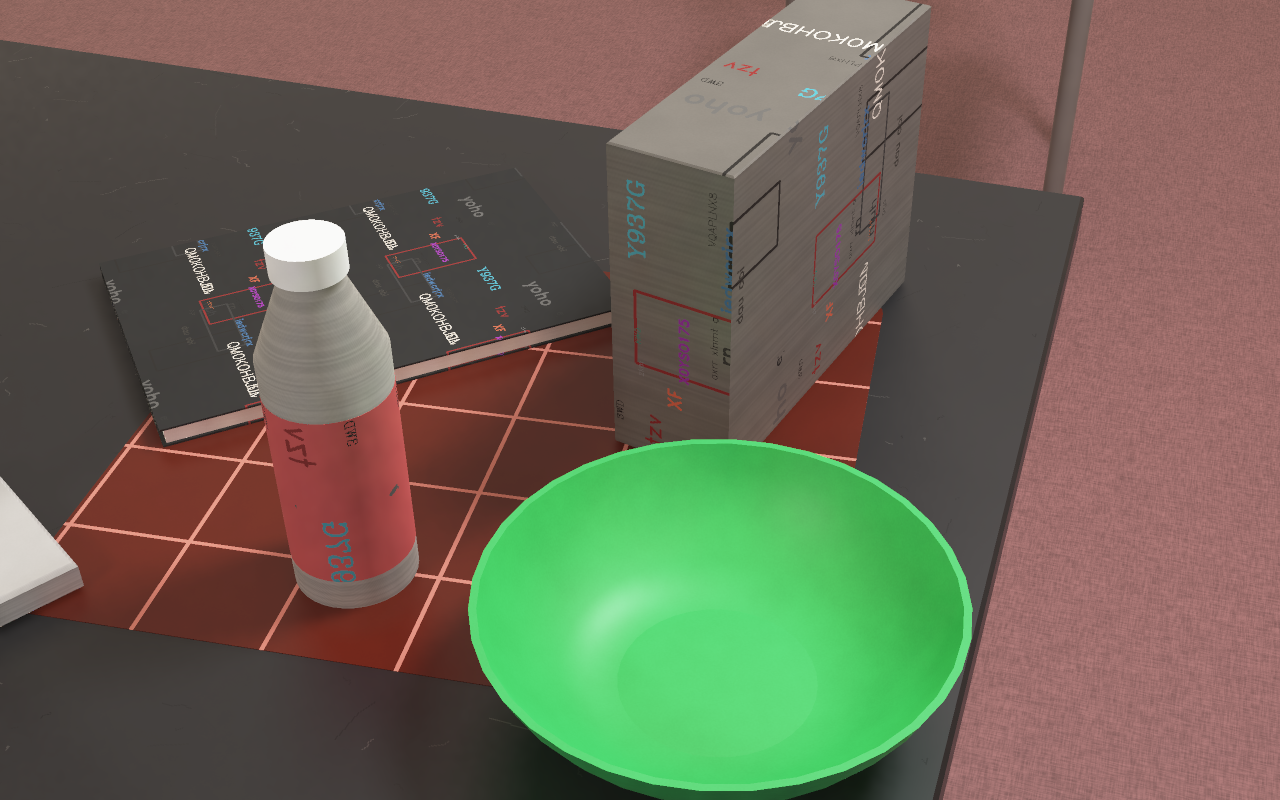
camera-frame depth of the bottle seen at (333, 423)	606 mm
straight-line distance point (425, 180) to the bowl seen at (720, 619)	412 mm
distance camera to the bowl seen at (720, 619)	649 mm
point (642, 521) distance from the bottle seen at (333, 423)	138 mm
